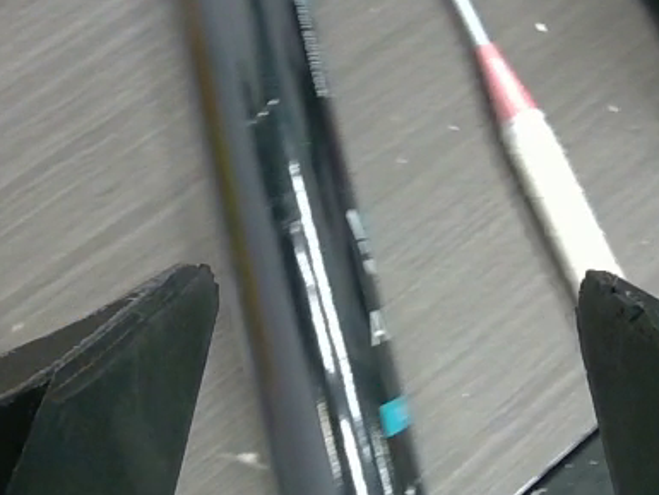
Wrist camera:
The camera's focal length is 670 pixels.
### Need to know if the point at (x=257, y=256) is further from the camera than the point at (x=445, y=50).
no

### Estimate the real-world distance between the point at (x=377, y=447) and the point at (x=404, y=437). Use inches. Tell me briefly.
Estimated: 0.6 inches.

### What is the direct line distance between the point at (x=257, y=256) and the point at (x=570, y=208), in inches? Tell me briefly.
Around 6.4 inches.

